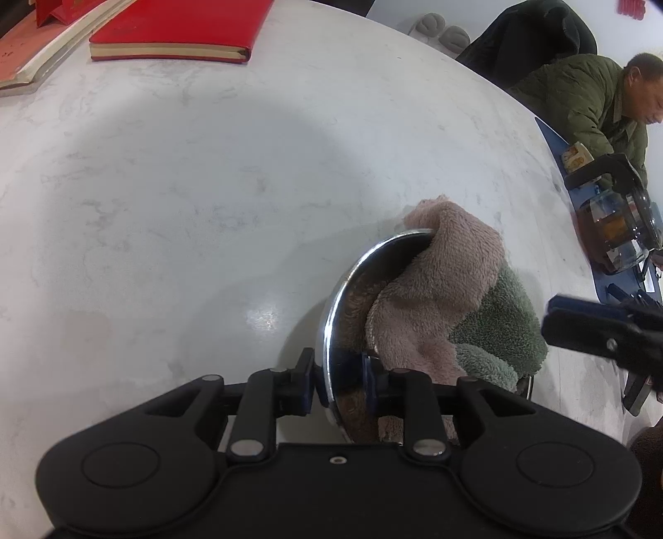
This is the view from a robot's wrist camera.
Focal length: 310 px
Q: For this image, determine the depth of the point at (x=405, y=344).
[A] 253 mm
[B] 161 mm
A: B
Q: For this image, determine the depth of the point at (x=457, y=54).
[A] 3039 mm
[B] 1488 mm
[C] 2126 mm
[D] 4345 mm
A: B
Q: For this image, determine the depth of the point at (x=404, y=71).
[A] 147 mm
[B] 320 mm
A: B
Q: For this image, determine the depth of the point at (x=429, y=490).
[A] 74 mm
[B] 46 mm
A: B
